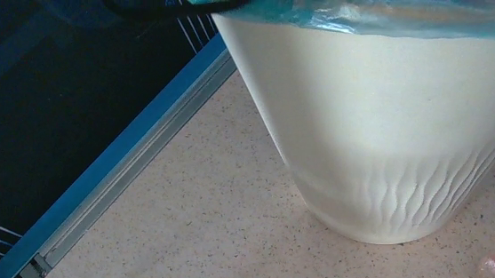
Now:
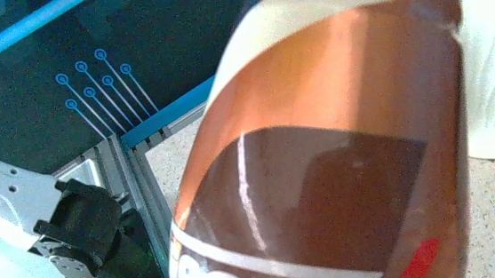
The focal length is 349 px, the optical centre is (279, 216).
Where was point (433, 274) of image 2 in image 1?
out of view
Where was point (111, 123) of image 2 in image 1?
out of view
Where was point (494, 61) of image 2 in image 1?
[392, 197]
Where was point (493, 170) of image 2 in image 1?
[405, 254]
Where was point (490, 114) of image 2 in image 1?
[394, 223]
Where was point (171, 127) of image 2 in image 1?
[45, 254]
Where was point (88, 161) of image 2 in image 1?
out of view
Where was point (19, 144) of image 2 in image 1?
out of view
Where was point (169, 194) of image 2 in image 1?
out of view
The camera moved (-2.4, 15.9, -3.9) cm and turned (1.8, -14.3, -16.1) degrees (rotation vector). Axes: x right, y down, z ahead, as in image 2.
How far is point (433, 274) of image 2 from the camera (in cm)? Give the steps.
Match in image 1: out of view, so can't triangulate
Depth ≈ 5.4 cm
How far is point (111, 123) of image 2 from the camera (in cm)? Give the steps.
Match in image 1: out of view, so can't triangulate
Depth ≈ 64.3 cm
